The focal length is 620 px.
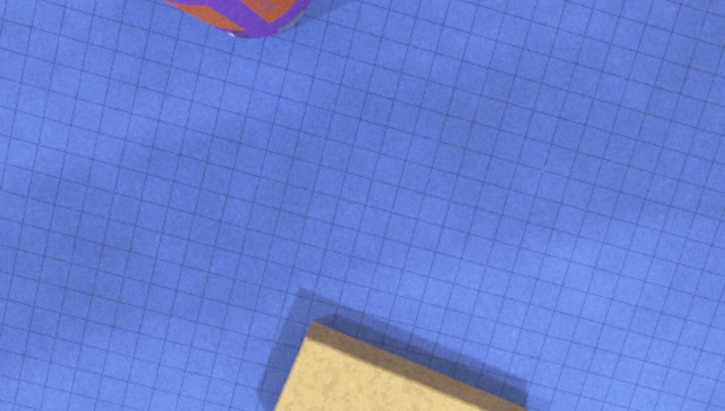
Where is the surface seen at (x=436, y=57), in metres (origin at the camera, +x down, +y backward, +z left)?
(-0.060, -0.251, -0.031)

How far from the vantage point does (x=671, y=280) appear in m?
0.257

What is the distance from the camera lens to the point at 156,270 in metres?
0.269

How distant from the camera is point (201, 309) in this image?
270mm

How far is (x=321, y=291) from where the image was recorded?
0.874ft

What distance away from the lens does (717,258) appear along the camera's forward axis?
0.255 m

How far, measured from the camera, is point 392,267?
0.263 m

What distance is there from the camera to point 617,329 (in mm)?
262

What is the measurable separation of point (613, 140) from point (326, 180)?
0.397 ft

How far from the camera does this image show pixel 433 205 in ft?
0.849

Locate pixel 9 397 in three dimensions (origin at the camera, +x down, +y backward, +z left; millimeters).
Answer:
(84, -280, 153)

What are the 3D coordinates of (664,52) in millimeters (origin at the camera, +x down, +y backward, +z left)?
(-63, -245, -124)

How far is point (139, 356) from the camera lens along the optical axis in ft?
0.901
